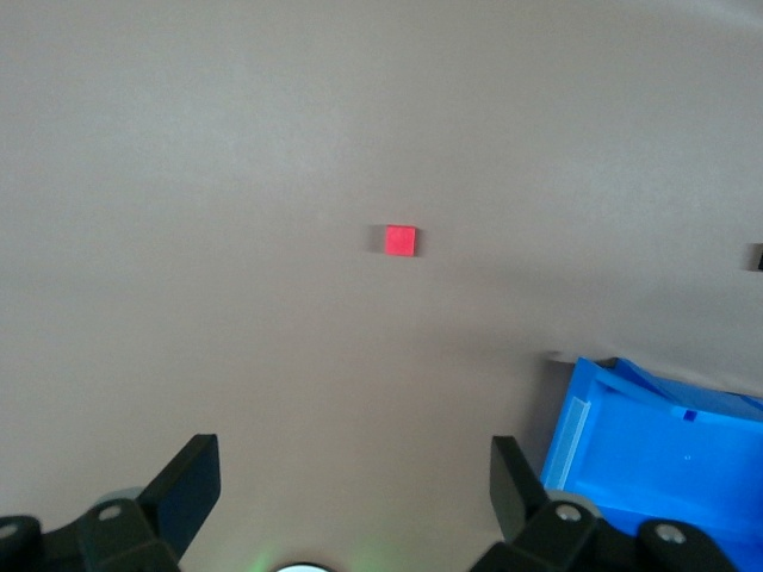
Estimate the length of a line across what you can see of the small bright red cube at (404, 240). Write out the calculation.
True size ≈ 3.9 cm
Edges: (385, 240), (415, 240)
Size in the image = 415 - 385 = 30 px
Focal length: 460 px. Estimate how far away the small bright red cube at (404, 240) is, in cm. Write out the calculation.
Depth = focal length · true size / size in the image = 460 · 3.9 / 30 = 59.8 cm
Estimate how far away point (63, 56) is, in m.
0.563
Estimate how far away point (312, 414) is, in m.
0.645
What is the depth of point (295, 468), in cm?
66.1
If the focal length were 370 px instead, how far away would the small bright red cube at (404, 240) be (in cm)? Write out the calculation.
Depth = focal length · true size / size in the image = 370 · 3.9 / 30 = 48.1 cm
